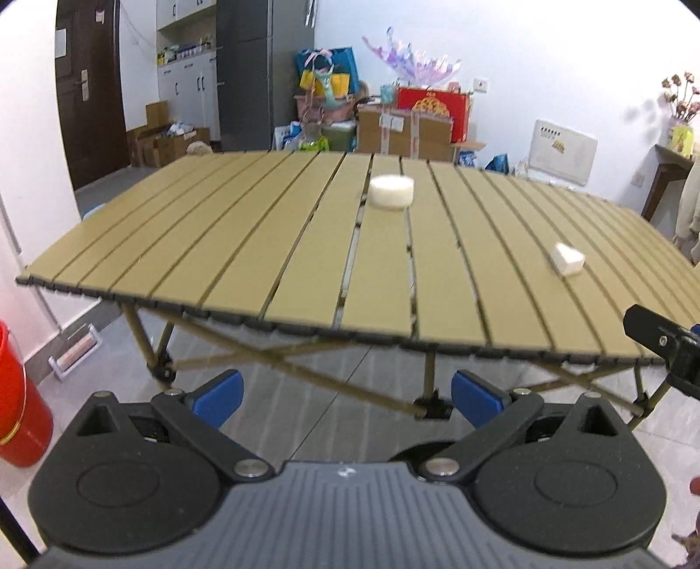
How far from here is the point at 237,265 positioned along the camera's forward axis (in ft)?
1.017

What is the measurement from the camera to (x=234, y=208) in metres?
0.428

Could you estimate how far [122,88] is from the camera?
2.124 meters

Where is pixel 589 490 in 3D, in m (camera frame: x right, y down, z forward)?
(0.047, 0.038, 0.042)

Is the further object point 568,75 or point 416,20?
point 416,20

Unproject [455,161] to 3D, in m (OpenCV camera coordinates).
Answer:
(0.596, -0.733, 1.652)

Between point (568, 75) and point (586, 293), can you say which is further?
point (568, 75)

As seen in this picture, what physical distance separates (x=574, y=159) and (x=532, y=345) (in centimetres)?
207.6

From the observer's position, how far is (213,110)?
235.7cm

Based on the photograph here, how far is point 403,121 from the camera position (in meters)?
1.477

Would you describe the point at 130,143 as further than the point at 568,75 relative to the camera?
Yes

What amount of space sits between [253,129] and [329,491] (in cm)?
237.7

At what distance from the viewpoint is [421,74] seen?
1706 millimetres

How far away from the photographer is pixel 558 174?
170.2cm

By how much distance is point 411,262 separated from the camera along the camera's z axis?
327 millimetres

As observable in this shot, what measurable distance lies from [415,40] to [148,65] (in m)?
2.616

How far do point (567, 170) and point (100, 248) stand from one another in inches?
90.43

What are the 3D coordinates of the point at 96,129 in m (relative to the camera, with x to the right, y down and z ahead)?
(-2.369, -1.533, 2.081)

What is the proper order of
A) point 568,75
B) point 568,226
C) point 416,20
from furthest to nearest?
point 416,20, point 568,75, point 568,226

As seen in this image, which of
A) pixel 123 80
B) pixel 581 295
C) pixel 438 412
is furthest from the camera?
pixel 123 80

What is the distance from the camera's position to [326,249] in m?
0.339

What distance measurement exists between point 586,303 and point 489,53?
2051 millimetres

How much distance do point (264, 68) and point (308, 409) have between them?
204.0 cm
